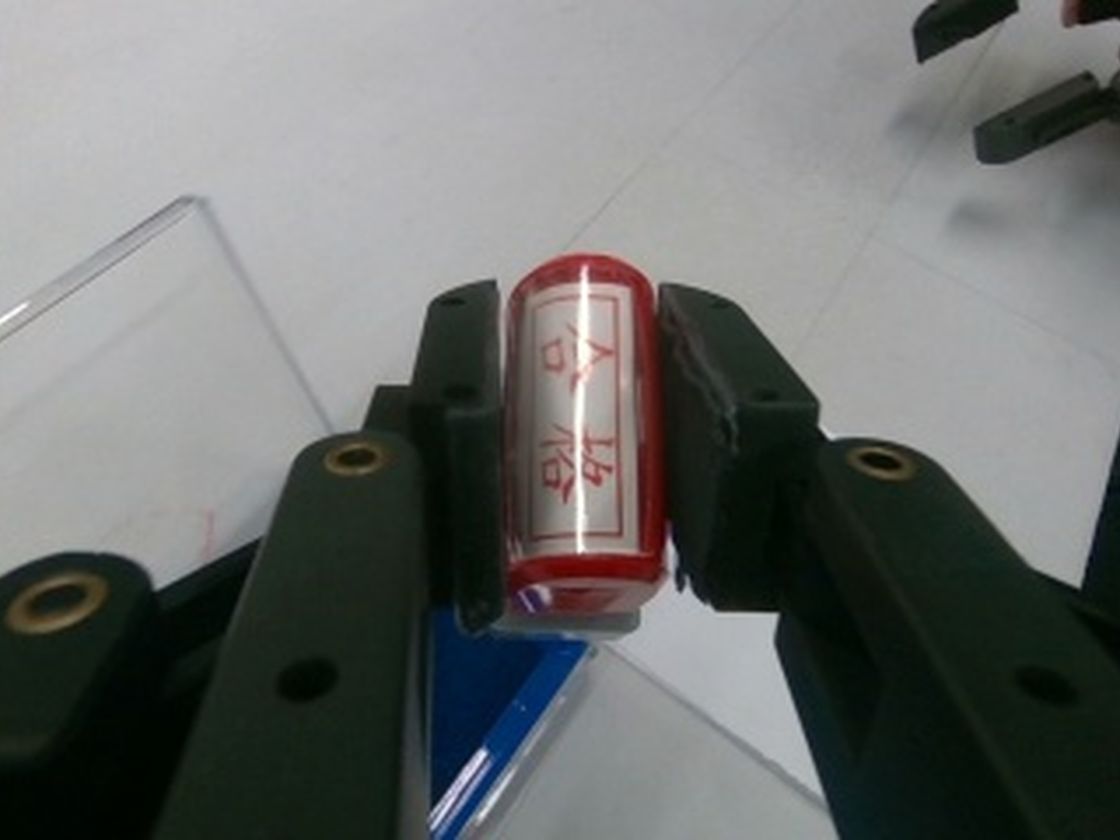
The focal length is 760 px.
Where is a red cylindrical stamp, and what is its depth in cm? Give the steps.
Pixel: (582, 463)
Edges: (579, 256), (588, 613)
Size in the image = √((588 - 579)² + (613 - 256)²) = 357 px
Real size ≈ 5.1 cm
Distance = focal length · real size / size in the image = 760 · 5.1 / 357 = 10.9 cm
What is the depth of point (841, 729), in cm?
7.1
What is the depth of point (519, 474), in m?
0.104
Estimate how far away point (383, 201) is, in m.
0.286
